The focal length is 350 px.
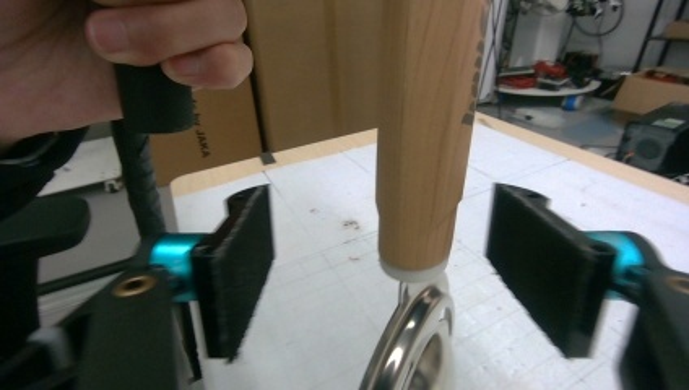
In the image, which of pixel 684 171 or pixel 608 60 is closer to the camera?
pixel 684 171

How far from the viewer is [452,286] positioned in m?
0.301

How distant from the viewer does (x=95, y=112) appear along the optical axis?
15.2cm

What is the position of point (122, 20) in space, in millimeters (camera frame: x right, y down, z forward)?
(-70, -55, 111)

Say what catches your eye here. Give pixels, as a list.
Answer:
- handle [423, 138]
- metal ring [415, 342]

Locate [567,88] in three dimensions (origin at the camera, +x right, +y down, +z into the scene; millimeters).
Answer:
(1694, -803, 2658)

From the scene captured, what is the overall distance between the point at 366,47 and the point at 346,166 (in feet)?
5.206

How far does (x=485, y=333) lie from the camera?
0.848 ft

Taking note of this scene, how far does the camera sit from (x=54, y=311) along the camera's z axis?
1151mm

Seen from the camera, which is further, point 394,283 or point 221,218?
point 221,218

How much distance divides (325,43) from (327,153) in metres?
1.399

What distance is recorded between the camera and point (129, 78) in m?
0.131

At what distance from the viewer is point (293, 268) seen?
0.330 meters

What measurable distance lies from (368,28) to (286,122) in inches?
25.95

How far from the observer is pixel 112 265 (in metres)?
1.300

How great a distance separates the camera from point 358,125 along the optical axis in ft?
6.861

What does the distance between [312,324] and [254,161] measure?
354 millimetres

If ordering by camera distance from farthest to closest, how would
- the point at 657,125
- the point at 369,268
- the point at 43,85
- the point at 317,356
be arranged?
the point at 657,125 → the point at 369,268 → the point at 317,356 → the point at 43,85
